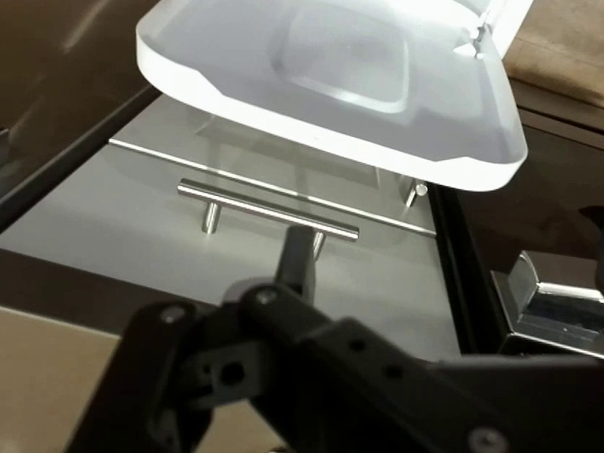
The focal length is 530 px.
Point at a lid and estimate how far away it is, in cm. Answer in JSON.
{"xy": [330, 37], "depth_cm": 44.0}
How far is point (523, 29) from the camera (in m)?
1.09
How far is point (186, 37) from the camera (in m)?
0.36
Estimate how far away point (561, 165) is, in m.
0.68
